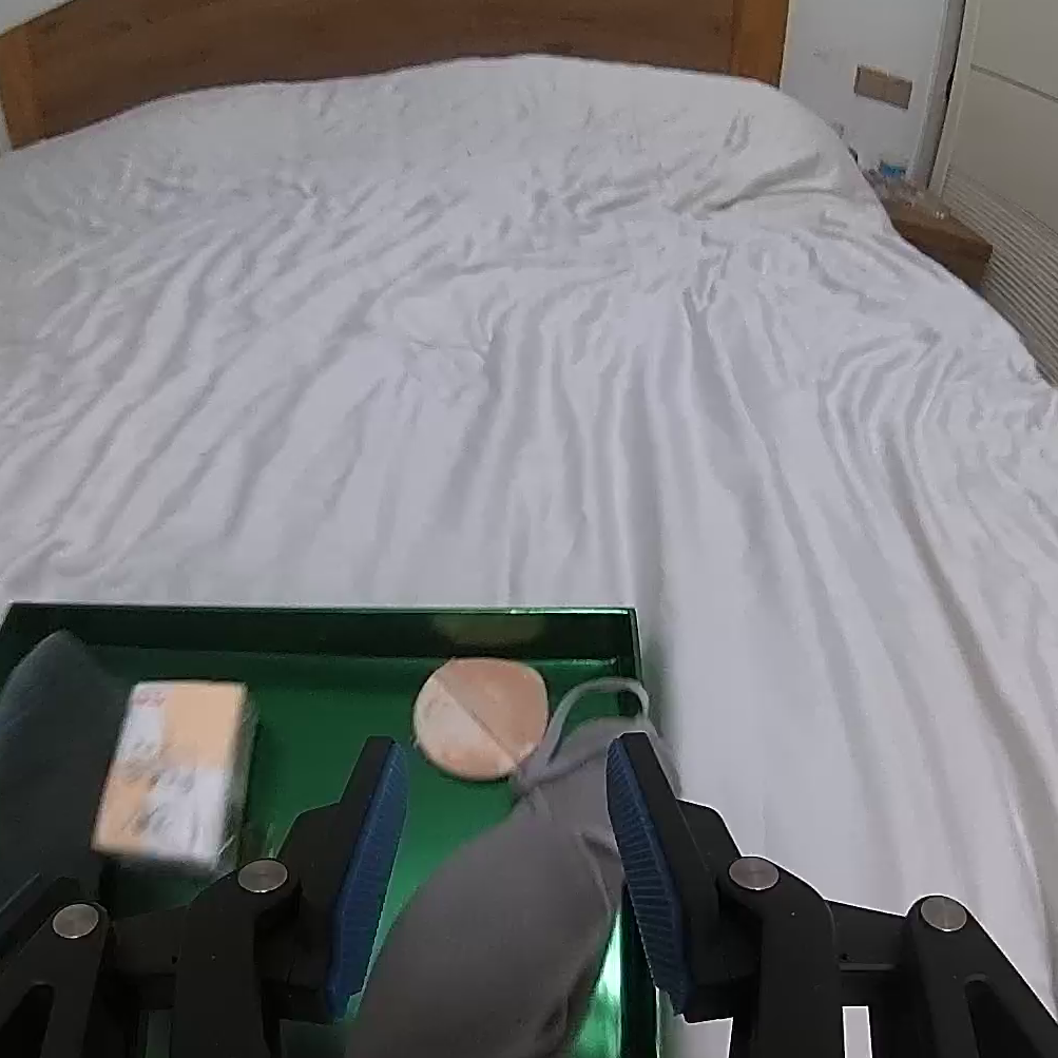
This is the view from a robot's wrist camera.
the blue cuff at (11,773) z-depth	18.7 centimetres
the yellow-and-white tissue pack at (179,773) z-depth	23.7 centimetres
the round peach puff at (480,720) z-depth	28.0 centimetres
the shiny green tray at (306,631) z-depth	29.4 centimetres
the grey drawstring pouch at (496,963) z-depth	17.5 centimetres
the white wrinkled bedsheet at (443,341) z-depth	46.7 centimetres
